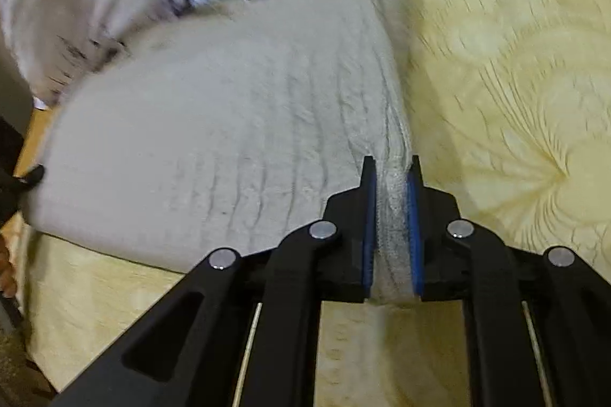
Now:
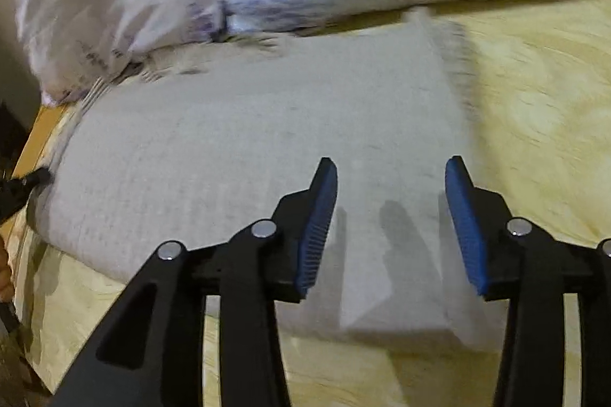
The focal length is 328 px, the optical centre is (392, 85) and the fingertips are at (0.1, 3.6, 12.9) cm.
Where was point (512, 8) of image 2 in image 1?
out of view
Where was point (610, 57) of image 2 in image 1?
out of view
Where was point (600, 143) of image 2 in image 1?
[554, 64]
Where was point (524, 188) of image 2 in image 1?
[465, 117]
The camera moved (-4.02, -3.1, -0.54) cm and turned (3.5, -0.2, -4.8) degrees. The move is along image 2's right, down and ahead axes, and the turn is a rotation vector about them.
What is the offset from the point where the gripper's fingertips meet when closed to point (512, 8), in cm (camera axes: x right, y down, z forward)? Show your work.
Match in image 1: out of view, so can't triangulate
Estimated depth ≈ 28.2 cm
Right of the camera ≈ 11.0 cm
Down from the camera ≈ -7.1 cm
Offset = (right, down, depth) − fingertips = (11.0, -7.1, 28.2) − (0.1, 3.6, 12.9) = (10.9, -10.7, 15.3) cm
If I closed now, would that point be between the fingertips? no
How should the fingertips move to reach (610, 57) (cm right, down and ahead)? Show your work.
Match in image 1: out of view, so can't triangulate
Estimated depth ≈ 22.0 cm
Right of the camera ≈ 17.4 cm
Down from the camera ≈ -2.2 cm
Offset = (right, down, depth) − fingertips = (17.4, -2.2, 22.0) − (0.1, 3.6, 12.9) = (17.3, -5.8, 9.1) cm
If I closed now, would that point be between the fingertips? no
